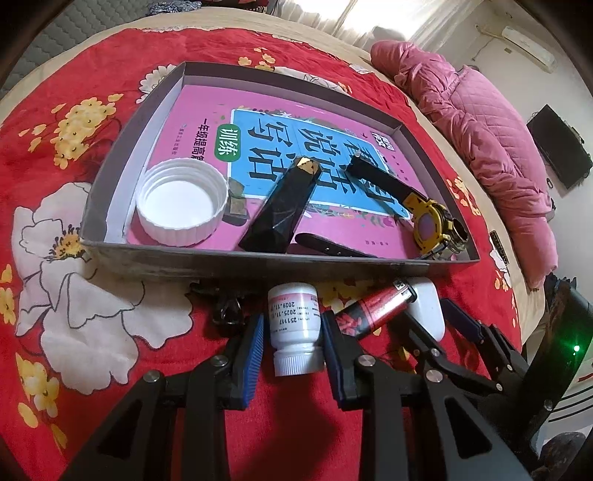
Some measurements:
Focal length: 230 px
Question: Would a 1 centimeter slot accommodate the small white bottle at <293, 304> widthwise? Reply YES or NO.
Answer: NO

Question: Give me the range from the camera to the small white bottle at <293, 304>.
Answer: 11 centimeters

